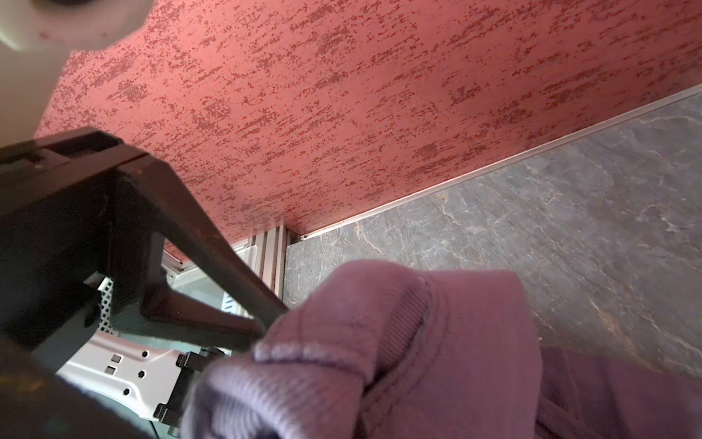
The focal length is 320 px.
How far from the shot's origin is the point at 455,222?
0.507 m

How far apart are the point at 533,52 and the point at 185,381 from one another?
0.589 m

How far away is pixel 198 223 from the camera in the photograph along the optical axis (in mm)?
109

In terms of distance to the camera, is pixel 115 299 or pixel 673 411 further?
pixel 673 411

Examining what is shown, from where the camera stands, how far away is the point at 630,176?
445 mm

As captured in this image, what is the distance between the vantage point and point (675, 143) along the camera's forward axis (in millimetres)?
447

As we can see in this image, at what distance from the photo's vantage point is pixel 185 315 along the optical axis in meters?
0.125

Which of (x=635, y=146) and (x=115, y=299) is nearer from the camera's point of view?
(x=115, y=299)

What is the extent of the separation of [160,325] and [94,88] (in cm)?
44.0

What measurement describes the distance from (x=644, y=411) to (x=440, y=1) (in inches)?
17.17

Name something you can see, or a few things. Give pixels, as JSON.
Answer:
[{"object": "cloth", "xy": [431, 363]}]

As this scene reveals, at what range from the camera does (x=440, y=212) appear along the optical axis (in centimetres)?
52.7

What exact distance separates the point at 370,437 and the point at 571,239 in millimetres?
441

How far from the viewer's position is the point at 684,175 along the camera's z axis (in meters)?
0.421

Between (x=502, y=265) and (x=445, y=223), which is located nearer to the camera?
(x=502, y=265)

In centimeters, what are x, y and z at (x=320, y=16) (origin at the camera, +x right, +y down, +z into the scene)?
(-3.9, -23.5, 38.2)

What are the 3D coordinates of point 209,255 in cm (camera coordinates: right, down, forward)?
(-5.0, 1.2, 10.8)

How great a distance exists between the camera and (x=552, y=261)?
1.391 ft
